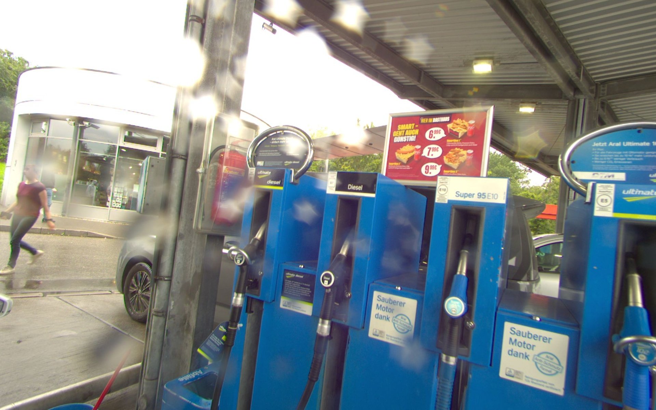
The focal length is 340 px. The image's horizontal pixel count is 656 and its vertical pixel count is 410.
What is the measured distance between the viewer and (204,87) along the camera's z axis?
2.00 m

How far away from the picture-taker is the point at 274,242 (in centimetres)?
291

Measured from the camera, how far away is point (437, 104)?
1.39 meters

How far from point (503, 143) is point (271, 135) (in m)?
0.95

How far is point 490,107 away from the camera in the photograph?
1.27 m

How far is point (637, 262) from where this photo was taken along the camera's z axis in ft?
18.0

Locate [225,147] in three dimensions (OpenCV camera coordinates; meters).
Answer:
(-0.58, -0.36, 1.88)

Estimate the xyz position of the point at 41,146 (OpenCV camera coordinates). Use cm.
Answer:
(-1223, -277, 1433)

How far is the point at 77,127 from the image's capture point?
42.0ft

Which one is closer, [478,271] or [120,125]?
[478,271]

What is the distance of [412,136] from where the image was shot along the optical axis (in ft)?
4.41

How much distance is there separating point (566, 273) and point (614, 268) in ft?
0.86

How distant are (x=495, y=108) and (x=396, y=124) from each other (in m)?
0.37

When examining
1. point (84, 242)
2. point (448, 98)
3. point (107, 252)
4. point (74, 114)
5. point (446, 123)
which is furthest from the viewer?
point (74, 114)

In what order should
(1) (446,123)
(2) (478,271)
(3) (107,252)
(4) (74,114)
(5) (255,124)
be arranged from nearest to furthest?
(1) (446,123)
(5) (255,124)
(2) (478,271)
(3) (107,252)
(4) (74,114)

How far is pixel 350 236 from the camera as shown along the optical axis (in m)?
1.86

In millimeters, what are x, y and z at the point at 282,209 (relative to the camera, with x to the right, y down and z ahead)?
(-205, -19, 1467)

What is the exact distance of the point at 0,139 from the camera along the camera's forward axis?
29.9 meters

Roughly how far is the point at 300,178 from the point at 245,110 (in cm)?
73

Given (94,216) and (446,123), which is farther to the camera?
(94,216)

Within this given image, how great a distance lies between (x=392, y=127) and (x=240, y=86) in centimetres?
87

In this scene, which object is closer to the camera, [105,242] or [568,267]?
[568,267]

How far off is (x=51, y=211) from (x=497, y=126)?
668cm
